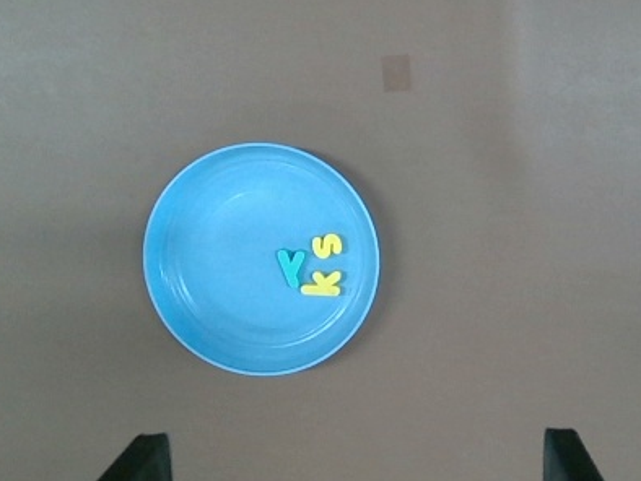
Of pixel 550,476 and pixel 264,351, the more remote from the camera is pixel 264,351.
The estimated depth of pixel 256,314 from the camera is 22.4 inches.
The segment joining the blue plate at 200,294 and pixel 126,215 has a length of 3.8 inches.
As the crow flies, pixel 550,476 to pixel 256,314 is 17.4 inches.
The distance from the camera to the blue plate at 200,294 is 22.5 inches.
Along the camera's viewing axis, pixel 126,215 is 22.7 inches out.
Along the camera's viewing axis, pixel 479,437 is 22.1 inches out.
